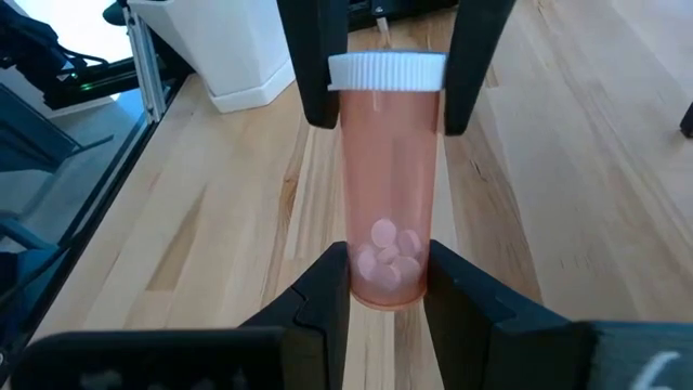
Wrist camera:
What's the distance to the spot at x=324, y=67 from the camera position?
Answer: 8.4 cm.
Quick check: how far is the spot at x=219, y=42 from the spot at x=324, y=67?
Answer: 32.1 cm.
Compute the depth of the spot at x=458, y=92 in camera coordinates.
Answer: 8.0 cm.
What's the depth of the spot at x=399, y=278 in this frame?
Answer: 9.0 cm.
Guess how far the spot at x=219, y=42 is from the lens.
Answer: 35.2 cm.
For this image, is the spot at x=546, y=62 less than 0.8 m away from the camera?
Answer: Yes.
